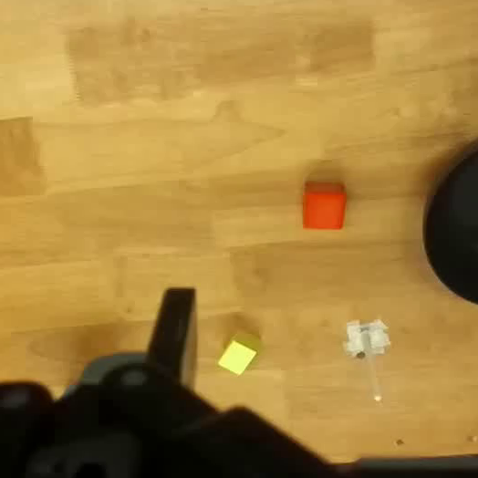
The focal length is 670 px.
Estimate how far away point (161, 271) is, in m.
0.691
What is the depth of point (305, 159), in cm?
63.3
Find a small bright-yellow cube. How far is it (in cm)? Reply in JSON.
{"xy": [238, 356], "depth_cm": 69.9}
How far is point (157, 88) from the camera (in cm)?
60.9
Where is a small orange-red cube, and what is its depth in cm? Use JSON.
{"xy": [323, 207], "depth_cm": 61.8}
